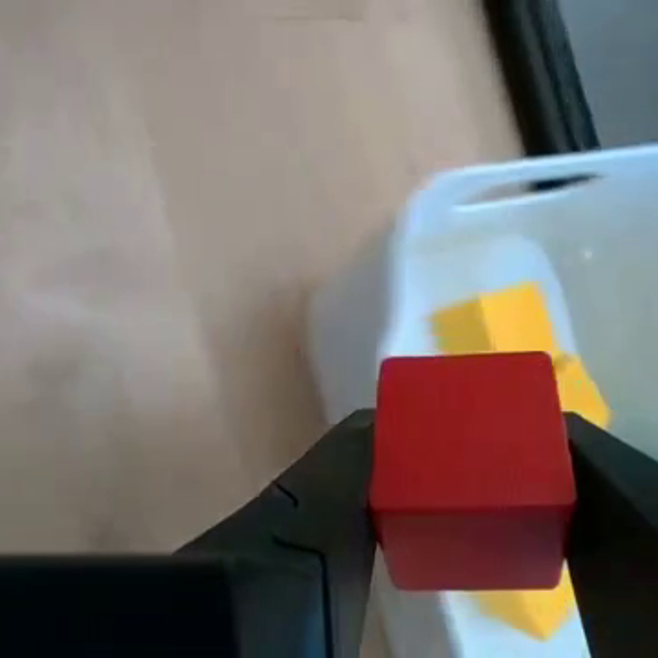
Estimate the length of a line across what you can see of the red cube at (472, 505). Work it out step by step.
True span ≈ 4.1 cm
Opposite edges: (472, 355), (472, 591)
Apparent span = 591 - 355 = 236 px
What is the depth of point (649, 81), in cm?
179.3
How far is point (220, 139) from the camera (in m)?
0.196
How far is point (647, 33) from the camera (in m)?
1.819
